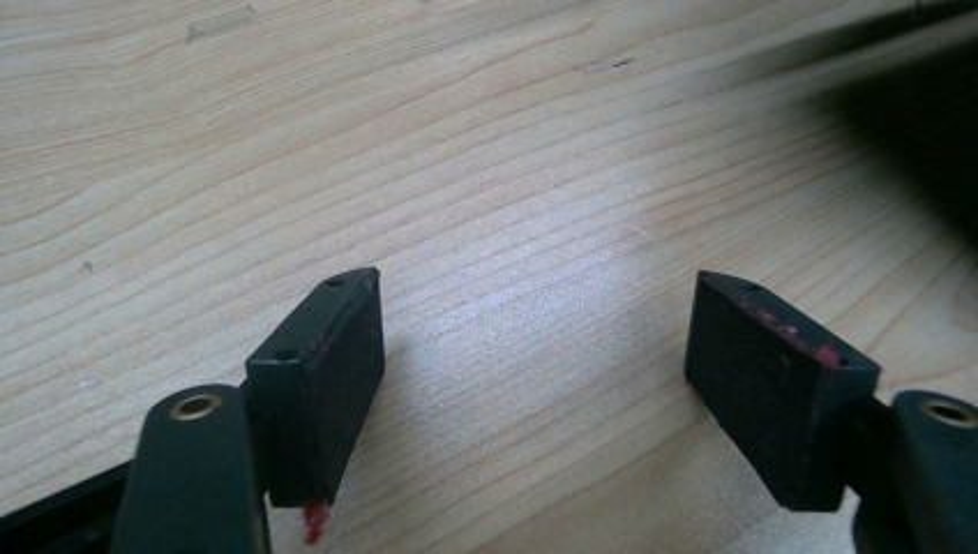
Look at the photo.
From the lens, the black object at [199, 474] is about 59 millimetres away.
